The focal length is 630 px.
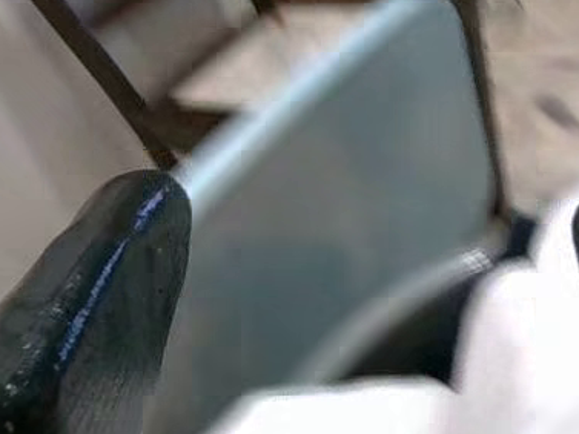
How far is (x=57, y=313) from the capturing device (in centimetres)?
6.6

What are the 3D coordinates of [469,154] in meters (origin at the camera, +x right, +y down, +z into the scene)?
(0.142, -0.050, 0.479)

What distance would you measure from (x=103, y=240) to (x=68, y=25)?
32.91 inches

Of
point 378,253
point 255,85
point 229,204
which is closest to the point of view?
point 229,204

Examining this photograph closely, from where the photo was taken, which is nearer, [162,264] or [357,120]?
[162,264]

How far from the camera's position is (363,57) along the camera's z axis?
37.1 centimetres

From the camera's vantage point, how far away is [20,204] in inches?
36.29

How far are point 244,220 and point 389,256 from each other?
0.453 ft

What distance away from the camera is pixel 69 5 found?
0.824 metres

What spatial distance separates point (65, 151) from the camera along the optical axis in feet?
3.143

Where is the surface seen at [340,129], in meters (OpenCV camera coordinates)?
(0.030, -0.052, 0.367)

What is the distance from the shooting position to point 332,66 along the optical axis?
35.6 centimetres

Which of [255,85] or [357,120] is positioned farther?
[255,85]

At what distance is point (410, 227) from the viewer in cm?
43.9

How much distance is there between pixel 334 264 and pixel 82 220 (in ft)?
1.011

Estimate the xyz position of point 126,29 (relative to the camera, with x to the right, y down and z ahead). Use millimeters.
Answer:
(-248, -288, 961)

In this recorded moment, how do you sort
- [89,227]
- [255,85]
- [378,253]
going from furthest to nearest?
1. [255,85]
2. [378,253]
3. [89,227]

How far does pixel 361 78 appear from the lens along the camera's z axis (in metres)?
0.373

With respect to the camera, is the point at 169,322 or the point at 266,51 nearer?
the point at 169,322

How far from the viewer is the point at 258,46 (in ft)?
2.937

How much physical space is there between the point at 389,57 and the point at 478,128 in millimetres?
131

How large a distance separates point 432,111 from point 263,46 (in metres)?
0.508

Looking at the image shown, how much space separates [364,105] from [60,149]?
0.689 metres
